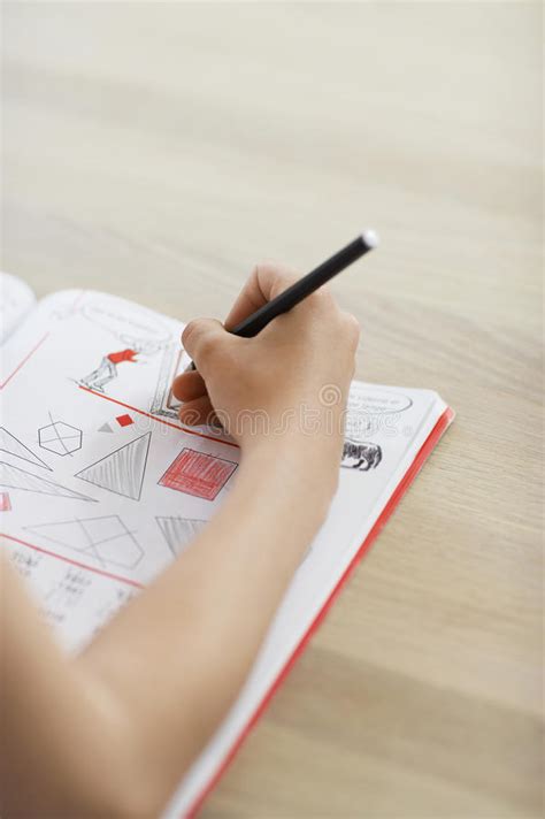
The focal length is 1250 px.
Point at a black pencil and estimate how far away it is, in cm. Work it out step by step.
Location: (305, 285)
Endpoints: (187, 368), (374, 235)
Apparent size = √((374 - 187)² + (368 - 235)²) = 229 px
True size ≈ 10.3 cm
Depth = focal length · true size / apparent size = 1250 · 10.3 / 229 = 56.2 cm
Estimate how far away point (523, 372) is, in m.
0.654
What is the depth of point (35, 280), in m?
0.716
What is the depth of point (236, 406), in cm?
58.4
